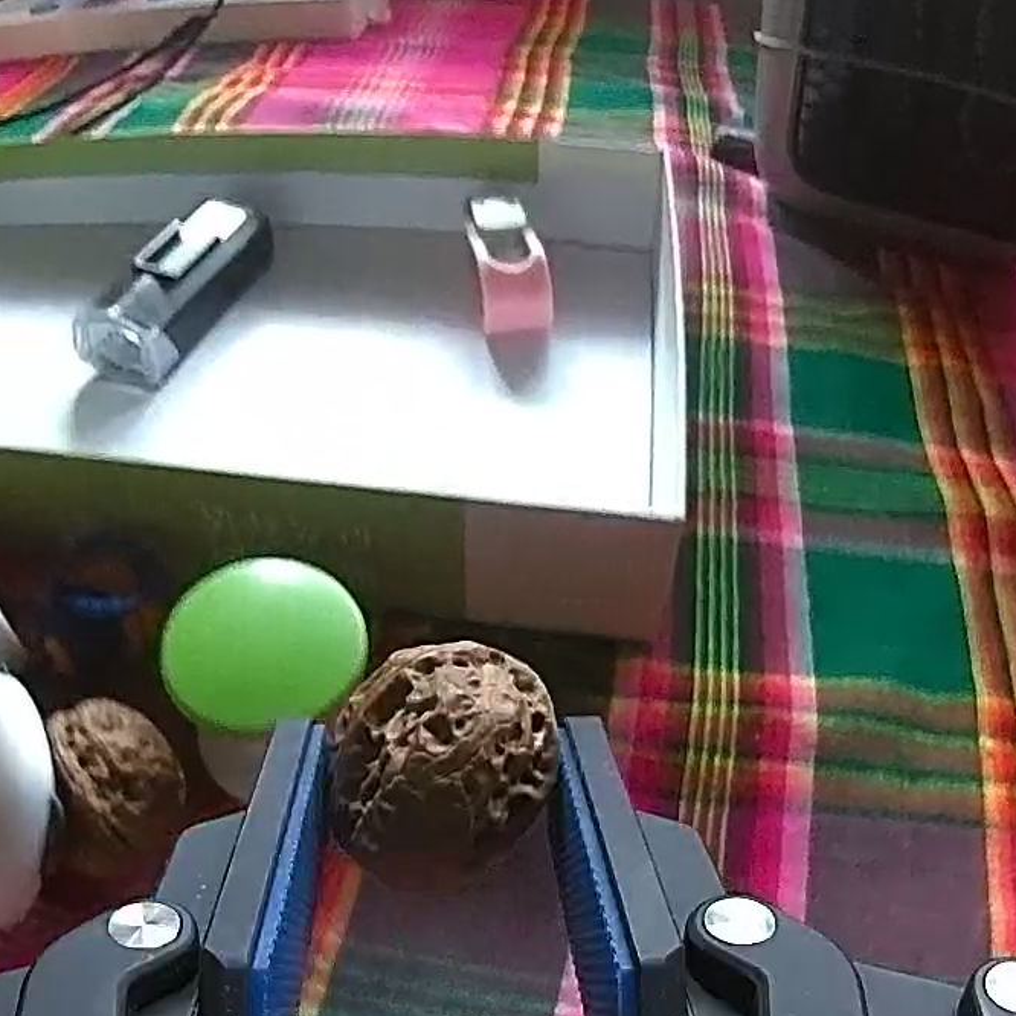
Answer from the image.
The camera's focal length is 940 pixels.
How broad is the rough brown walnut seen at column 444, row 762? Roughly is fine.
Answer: The real width of the rough brown walnut seen at column 444, row 762 is roughly 3 centimeters.
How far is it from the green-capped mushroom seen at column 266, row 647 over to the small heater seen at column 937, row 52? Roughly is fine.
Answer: The green-capped mushroom seen at column 266, row 647 and the small heater seen at column 937, row 52 sit about 25 centimeters from each other.
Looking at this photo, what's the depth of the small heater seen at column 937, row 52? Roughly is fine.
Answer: By my estimate, the small heater seen at column 937, row 52 is 23 centimeters from the camera.
